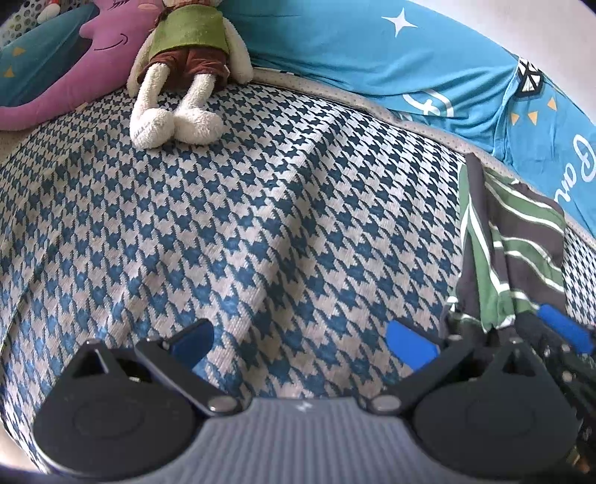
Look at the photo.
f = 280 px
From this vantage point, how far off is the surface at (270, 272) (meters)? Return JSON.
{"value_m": 0.179}
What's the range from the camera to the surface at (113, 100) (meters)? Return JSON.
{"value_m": 0.264}
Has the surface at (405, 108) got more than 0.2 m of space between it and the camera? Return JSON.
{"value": true}
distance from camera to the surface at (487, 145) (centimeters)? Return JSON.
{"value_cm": 30.3}
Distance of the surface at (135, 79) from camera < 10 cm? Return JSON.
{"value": false}
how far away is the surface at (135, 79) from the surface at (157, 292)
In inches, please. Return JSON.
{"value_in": 11.5}
